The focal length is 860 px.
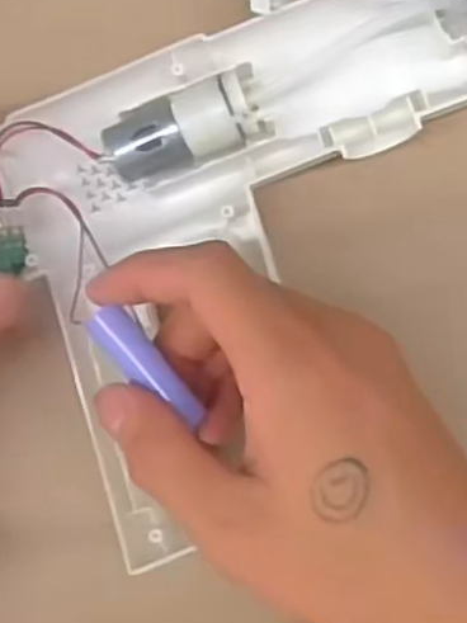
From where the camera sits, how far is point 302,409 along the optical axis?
24.4cm

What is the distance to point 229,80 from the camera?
322 millimetres

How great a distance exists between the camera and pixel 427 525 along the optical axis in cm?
24.3

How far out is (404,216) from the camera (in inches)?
14.02

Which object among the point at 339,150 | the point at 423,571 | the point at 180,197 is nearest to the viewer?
the point at 423,571

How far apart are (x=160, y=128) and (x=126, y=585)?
0.192m

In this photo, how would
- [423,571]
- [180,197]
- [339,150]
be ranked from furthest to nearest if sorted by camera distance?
[180,197]
[339,150]
[423,571]

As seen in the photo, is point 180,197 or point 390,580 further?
point 180,197

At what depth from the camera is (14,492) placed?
0.373m

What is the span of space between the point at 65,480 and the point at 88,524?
0.068ft

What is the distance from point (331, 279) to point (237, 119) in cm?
8.4

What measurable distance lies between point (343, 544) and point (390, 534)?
0.043ft

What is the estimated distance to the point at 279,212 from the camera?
0.363 meters

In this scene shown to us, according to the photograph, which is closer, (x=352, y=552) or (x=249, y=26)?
(x=352, y=552)

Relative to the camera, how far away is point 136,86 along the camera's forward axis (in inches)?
13.46

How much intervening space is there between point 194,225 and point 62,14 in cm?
11.2

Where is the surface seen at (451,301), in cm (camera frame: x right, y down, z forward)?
(9.1, -0.4, 35.8)

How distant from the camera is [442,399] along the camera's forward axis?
367 millimetres

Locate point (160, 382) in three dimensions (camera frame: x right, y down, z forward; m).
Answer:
(-0.024, 0.023, 0.289)

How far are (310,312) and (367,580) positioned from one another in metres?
0.077

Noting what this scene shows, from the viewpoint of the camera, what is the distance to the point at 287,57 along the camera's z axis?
0.338 m

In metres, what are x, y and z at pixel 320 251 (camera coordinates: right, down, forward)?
(0.037, -0.026, 0.366)

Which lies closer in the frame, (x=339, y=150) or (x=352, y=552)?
(x=352, y=552)
